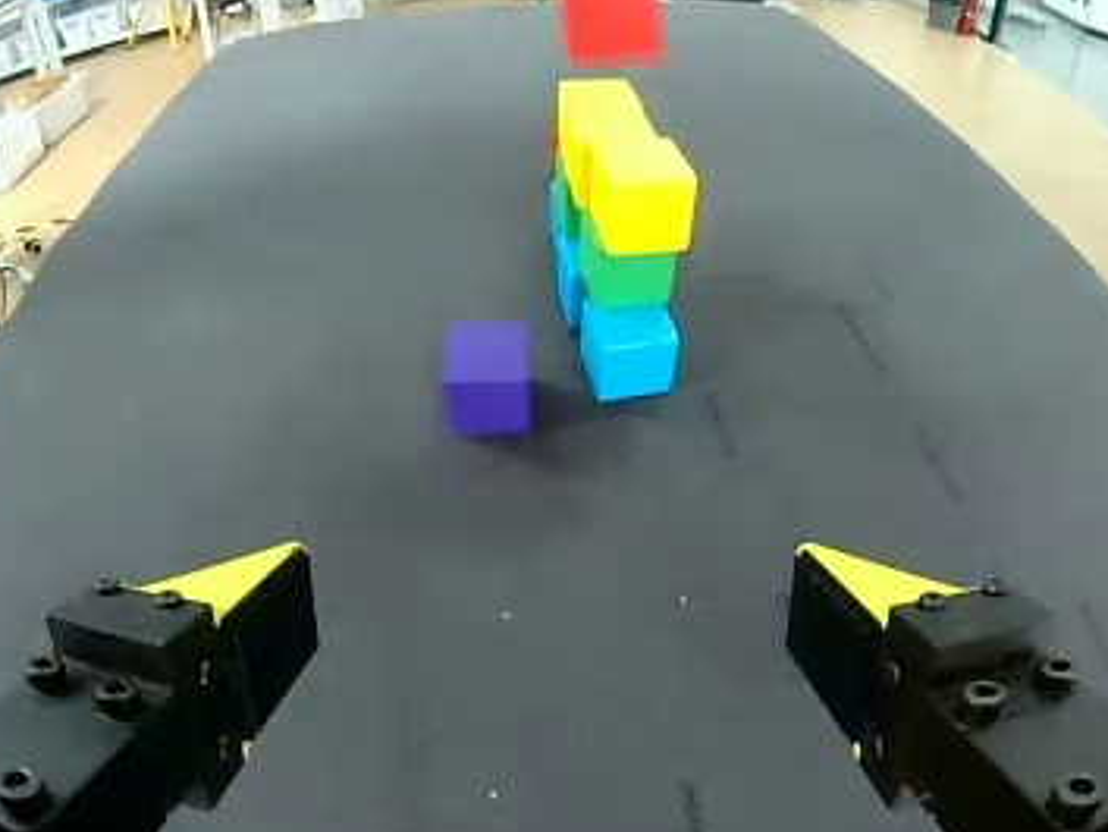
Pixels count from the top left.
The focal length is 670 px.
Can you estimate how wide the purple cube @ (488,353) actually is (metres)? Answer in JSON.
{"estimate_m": 0.030}
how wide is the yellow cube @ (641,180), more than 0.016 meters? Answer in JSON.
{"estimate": true}
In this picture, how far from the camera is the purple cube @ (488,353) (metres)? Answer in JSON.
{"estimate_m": 0.234}
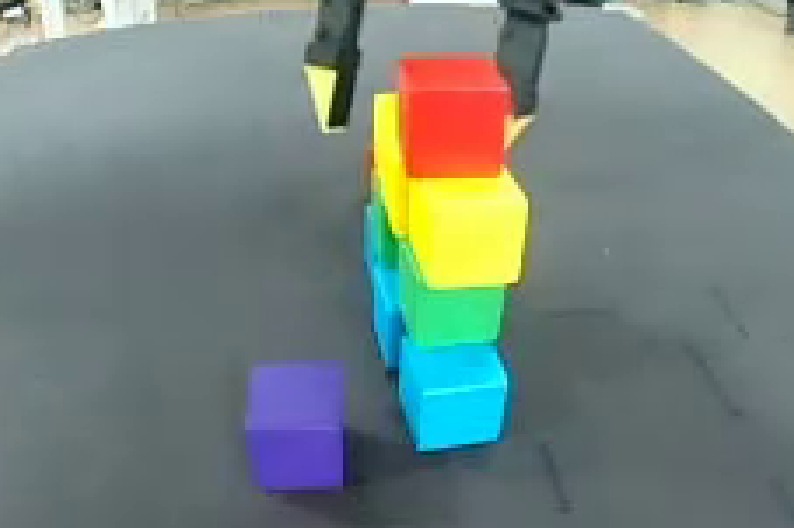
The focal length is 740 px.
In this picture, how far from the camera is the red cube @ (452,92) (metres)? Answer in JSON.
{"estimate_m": 0.204}
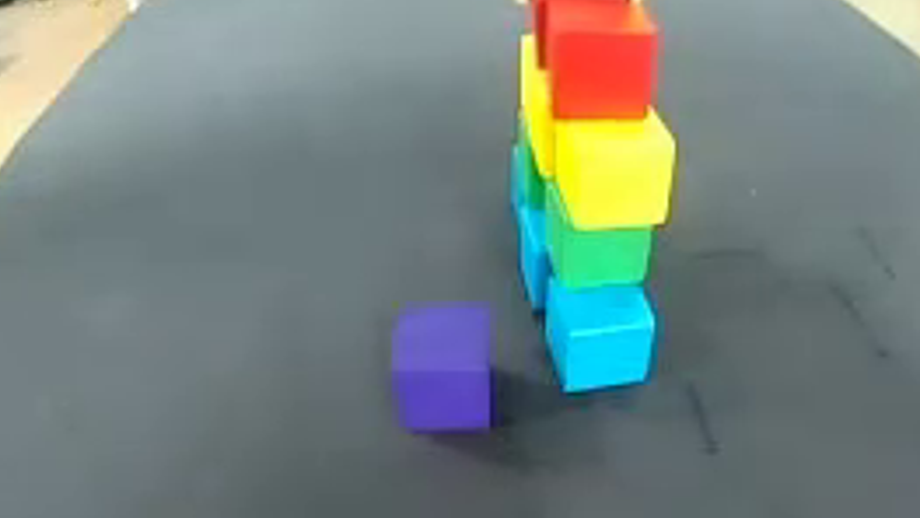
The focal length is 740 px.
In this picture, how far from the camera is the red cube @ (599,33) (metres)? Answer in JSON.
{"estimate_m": 0.203}
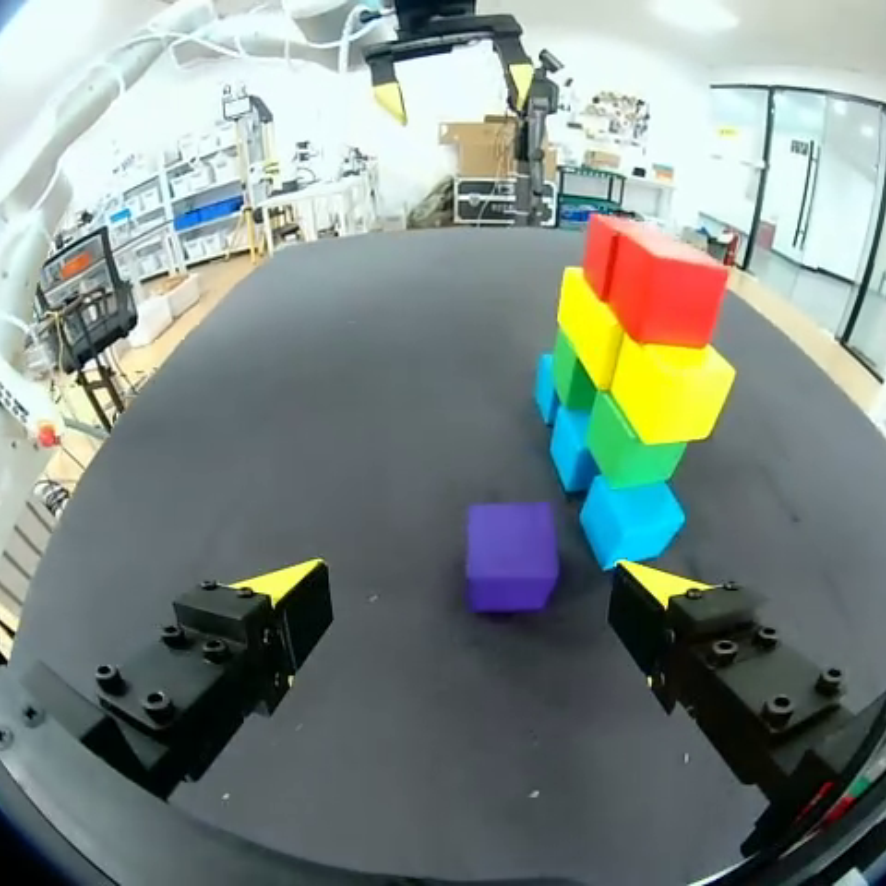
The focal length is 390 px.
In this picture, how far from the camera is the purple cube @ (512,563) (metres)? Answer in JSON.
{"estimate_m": 0.122}
